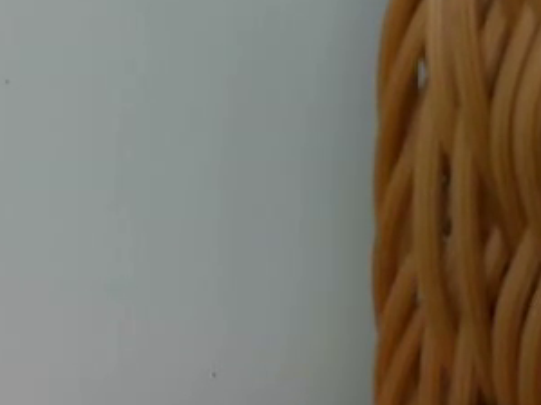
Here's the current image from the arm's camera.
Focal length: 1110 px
depth to the spot at pixel (335, 138) ... 257 mm
the spot at pixel (332, 18) distance from lens ... 250 mm
camera range to the spot at pixel (4, 147) ... 220 mm
range to the spot at pixel (321, 9) ... 248 mm
depth at the spot at pixel (263, 353) ... 257 mm
depth at the spot at pixel (60, 38) ... 221 mm
